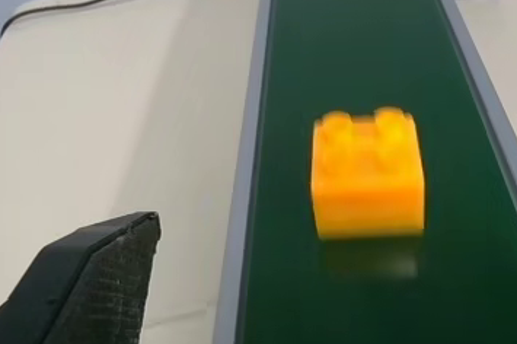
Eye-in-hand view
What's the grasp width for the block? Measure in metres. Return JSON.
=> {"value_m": 0.029}
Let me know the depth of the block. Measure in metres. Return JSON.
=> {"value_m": 0.152}
